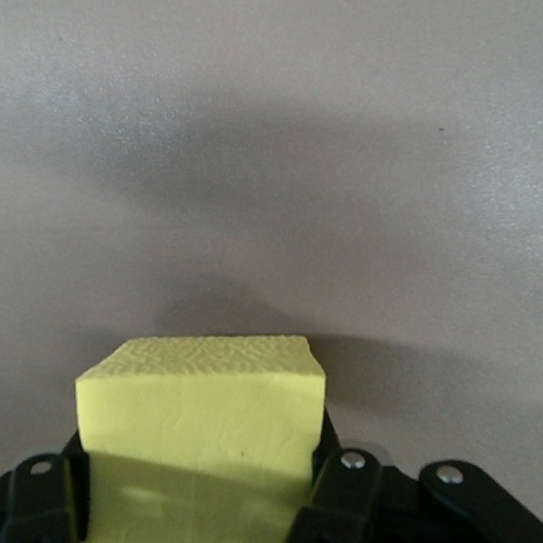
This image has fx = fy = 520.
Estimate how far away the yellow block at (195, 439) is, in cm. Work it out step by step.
Real size ≈ 5.7 cm
Endpoints: (81, 439), (318, 439)
Size in pixels = 318 - 81 = 237 px
Depth = focal length * real size / size in pixels = 520 * 5.7 / 237 = 12.5 cm
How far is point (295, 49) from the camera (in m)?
0.184
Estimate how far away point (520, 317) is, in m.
0.171
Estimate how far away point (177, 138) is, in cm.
19.8
